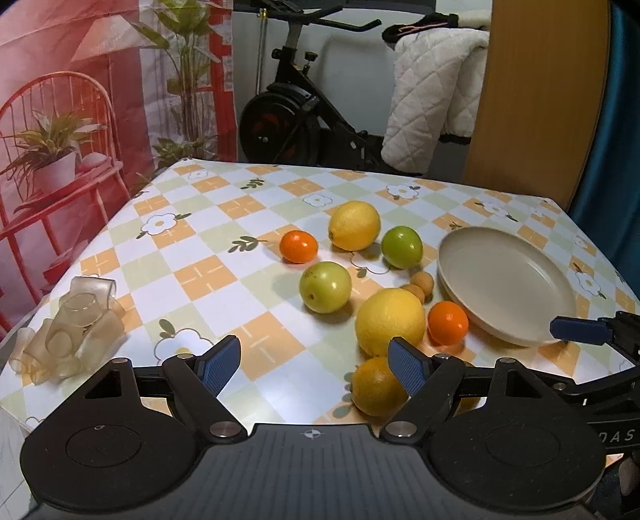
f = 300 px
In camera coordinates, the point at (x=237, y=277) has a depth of 31 centimetres.
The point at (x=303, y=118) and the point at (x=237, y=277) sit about 104 centimetres from each other.
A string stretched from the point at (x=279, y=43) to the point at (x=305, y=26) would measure 19 centimetres.
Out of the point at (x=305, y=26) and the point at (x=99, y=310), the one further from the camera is the point at (x=305, y=26).
